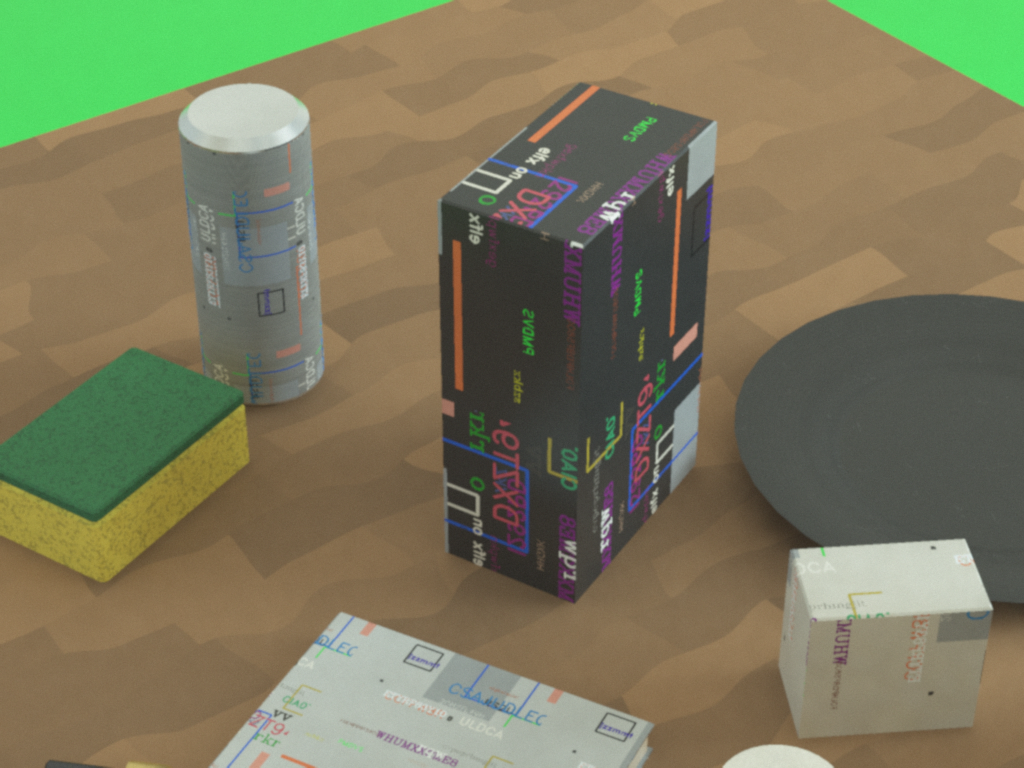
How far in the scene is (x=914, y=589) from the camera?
778 millimetres

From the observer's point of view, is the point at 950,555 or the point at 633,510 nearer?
the point at 950,555

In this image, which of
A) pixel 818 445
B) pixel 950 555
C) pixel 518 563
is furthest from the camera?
pixel 818 445

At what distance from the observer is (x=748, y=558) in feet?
2.889

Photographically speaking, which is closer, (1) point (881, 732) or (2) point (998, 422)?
(1) point (881, 732)

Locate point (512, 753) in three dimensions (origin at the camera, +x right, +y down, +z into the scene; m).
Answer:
(0.000, 0.130, 0.776)

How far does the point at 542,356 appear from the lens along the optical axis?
79.7 centimetres

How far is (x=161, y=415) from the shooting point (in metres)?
0.893

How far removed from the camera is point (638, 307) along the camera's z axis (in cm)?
81.9

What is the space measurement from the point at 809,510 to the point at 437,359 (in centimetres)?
19.5

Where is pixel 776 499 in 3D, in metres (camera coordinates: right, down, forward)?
(0.106, 0.046, 0.886)

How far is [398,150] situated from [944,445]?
0.348 meters

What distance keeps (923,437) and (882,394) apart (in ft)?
0.109

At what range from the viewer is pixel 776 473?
2.960 feet

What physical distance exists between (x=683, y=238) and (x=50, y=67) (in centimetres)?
214.0

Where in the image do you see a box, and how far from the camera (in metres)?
(883,638), 0.774 metres

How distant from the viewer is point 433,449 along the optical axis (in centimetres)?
93.7

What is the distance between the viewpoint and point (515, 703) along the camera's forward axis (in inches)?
31.35
